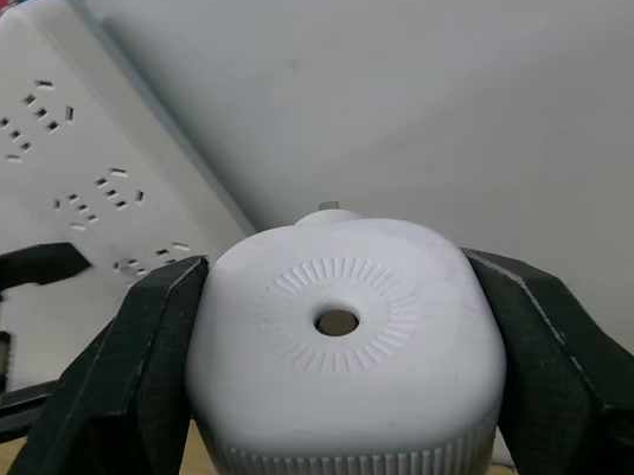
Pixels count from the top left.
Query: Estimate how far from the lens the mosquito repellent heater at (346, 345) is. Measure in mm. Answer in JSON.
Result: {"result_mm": 78}
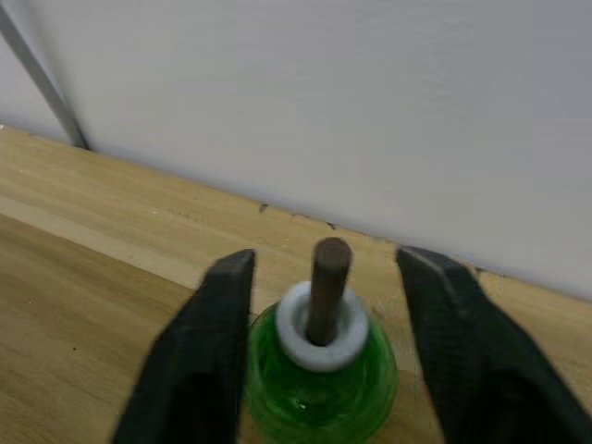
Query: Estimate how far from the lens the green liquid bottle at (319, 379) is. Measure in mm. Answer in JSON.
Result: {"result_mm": 87}
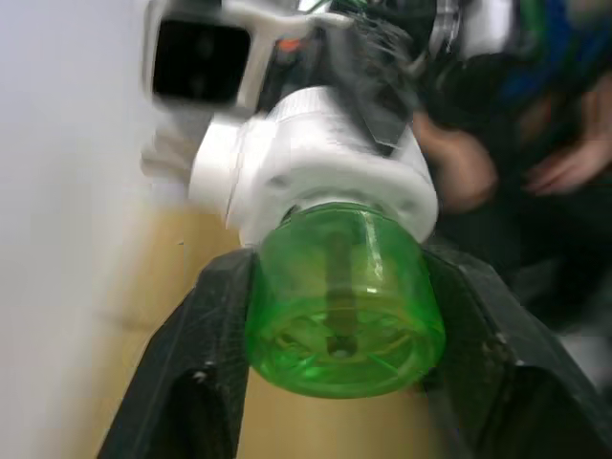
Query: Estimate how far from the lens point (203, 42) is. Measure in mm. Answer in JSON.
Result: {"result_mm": 159}
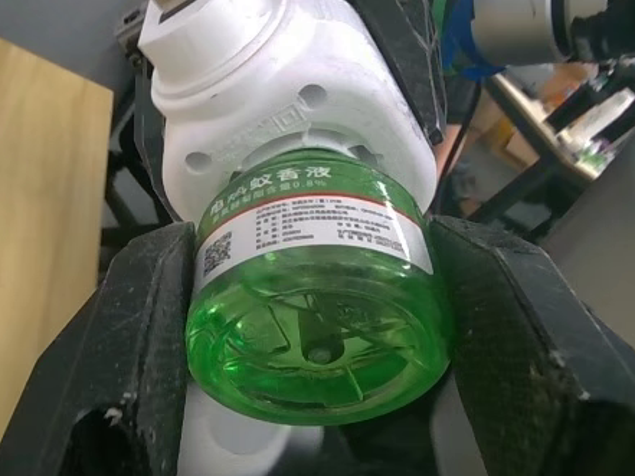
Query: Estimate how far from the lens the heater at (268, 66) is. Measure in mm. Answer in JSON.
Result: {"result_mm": 102}
